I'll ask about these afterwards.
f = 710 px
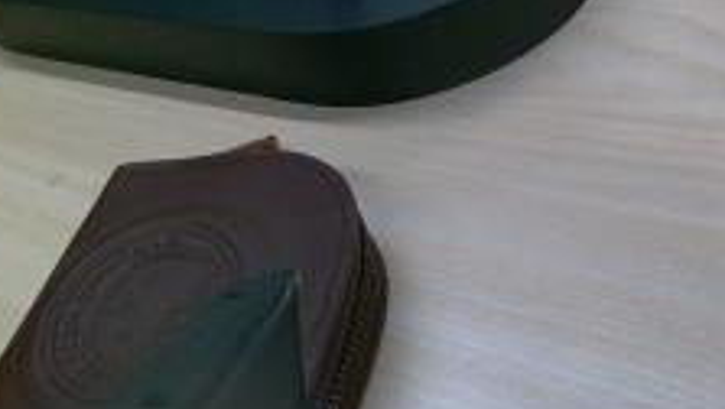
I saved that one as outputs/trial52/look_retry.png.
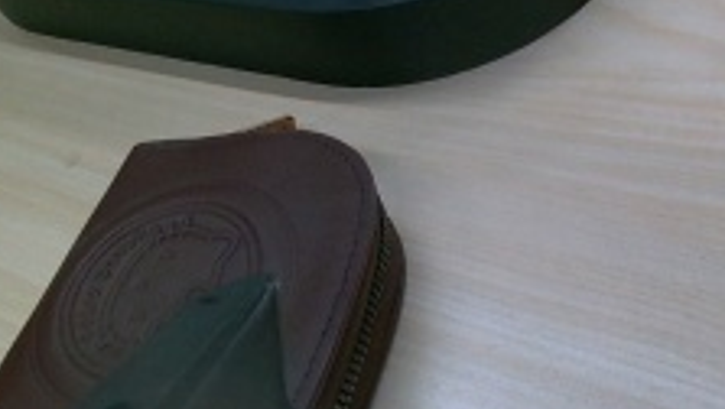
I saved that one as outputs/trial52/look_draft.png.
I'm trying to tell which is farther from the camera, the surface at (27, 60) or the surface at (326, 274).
the surface at (27, 60)
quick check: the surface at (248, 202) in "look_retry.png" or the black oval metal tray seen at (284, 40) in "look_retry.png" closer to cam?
the surface at (248, 202) in "look_retry.png"
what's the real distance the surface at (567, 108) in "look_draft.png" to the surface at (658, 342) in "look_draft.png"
0.077 meters
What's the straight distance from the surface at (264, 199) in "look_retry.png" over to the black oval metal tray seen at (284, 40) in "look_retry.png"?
0.061 meters
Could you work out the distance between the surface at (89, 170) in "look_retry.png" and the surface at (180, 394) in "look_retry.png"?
0.198 meters
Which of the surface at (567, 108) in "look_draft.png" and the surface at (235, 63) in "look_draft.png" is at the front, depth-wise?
the surface at (567, 108) in "look_draft.png"
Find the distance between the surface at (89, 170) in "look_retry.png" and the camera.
0.256 meters
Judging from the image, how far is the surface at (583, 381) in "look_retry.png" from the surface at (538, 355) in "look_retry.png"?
0.013 meters
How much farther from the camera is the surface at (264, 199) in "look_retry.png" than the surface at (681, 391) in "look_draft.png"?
0.042 meters
